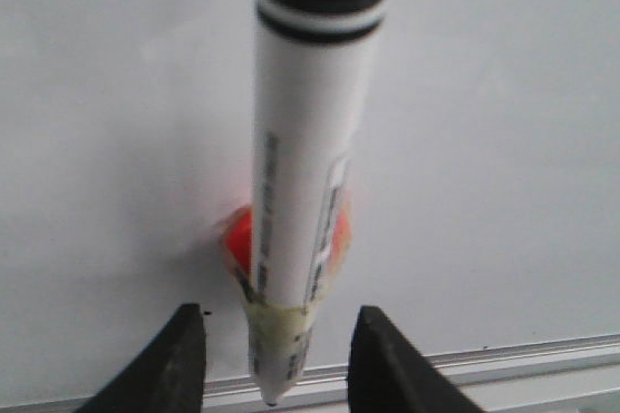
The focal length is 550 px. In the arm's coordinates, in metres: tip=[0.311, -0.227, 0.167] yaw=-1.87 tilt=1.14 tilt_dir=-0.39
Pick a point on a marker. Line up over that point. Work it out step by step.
Marker: pixel (304, 166)
Where the gripper would land: (280, 344)
Gap right in the picture ≈ -0.009 m, ignoring height (the point only appears right of the landing spot because of the viewpoint)
Gap up in the picture ≈ -0.005 m, ignoring height (the point only appears above the landing spot because of the viewpoint)
Picture right, in the arm's axes = (cos(yaw), sin(yaw)) = (cos(-1.87), sin(-1.87)) = (-0.295, -0.956)
Picture up, in the arm's axes = (-sin(yaw), cos(yaw)) = (0.956, -0.295)
Move = gap right × picture right + gap up × picture up = -0.009 × (-0.295, -0.956) + (-0.005) × (0.956, -0.295) = (-0.002, 0.010) m
Target = tip + move = (0.311, -0.227) + (-0.002, 0.010) = (0.309, -0.217) m
Distance to move = √((-0.002)² + 0.010²) = 0.010 m
Already lined up (within 0.02 m)? 0.010 < 0.02, so yes
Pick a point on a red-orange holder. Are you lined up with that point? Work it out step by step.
Red-orange holder: pixel (235, 242)
Where the gripper would land: (280, 344)
Gap right in the picture ≈ -0.012 m
Gap up in the picture ≈ 0.018 m
Picture right, in the arm's axes = (cos(yaw), sin(yaw)) = (cos(-1.87), sin(-1.87)) = (-0.295, -0.956)
Picture up, in the arm's axes = (-sin(yaw), cos(yaw)) = (0.956, -0.295)
Move = gap right × picture right + gap up × picture up = -0.012 × (-0.295, -0.956) + 0.018 × (0.956, -0.295) = (0.021, 0.006) m
Target = tip + move = (0.311, -0.227) + (0.021, 0.006) = (0.332, -0.221) m
Distance to move = √(0.021² + 0.006²) = 0.022 m
Lined up (within 0.02 m)? 0.022 ≥ 0.02, so no
